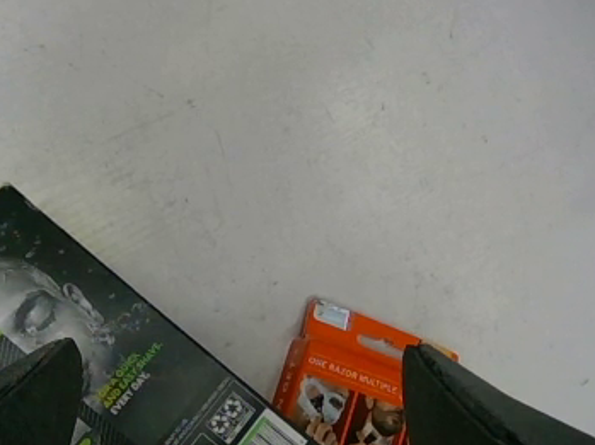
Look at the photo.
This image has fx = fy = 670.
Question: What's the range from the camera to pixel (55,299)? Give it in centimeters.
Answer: 26.9 centimetres

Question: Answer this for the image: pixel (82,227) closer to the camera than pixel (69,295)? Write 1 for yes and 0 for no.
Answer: 0

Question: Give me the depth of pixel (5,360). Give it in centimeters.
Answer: 25.8 centimetres

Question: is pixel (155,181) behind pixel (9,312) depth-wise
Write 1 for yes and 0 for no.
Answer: 1

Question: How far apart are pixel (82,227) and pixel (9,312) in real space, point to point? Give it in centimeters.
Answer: 8.1 centimetres

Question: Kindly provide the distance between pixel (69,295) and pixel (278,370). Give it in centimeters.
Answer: 13.2 centimetres

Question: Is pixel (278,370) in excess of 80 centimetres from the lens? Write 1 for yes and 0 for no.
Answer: 0

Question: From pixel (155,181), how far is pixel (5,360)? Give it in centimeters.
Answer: 12.9 centimetres

